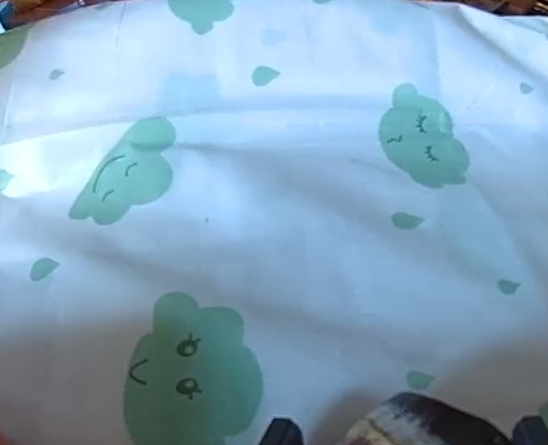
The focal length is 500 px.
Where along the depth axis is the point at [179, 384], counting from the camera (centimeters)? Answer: roughly 14.4 cm
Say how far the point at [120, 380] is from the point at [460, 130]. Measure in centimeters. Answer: roughly 20.4 cm
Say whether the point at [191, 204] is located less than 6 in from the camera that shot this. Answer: no
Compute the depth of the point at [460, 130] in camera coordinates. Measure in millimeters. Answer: roughly 248 mm
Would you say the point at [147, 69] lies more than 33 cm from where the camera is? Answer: no
